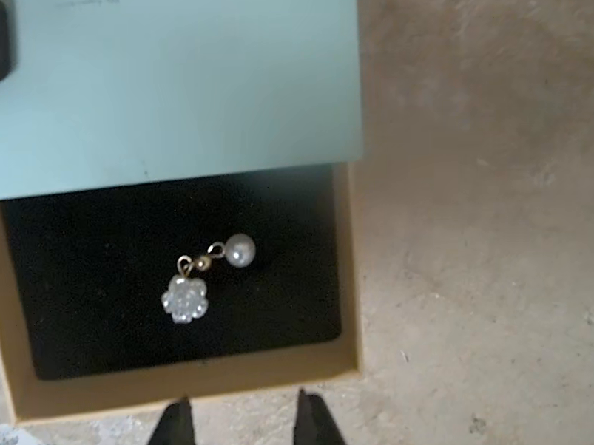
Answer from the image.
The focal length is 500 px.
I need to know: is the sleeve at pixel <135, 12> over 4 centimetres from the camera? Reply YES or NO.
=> YES.
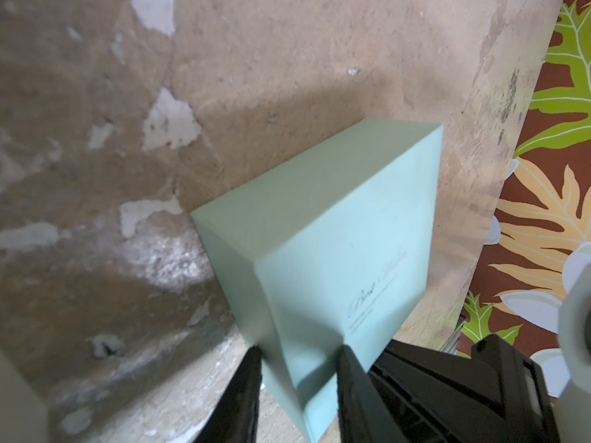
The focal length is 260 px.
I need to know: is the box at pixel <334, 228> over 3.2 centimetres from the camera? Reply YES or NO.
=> YES.
